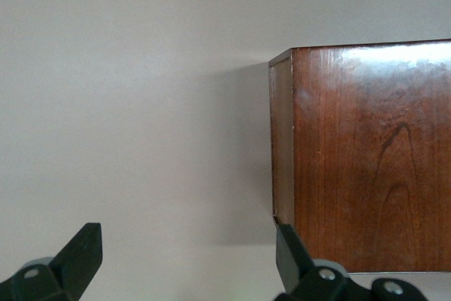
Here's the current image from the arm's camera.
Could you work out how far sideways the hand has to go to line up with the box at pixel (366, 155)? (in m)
0.243 to the right
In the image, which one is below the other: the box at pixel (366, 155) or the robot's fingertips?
the robot's fingertips
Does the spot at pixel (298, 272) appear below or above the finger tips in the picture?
below
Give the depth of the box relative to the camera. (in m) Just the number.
0.433
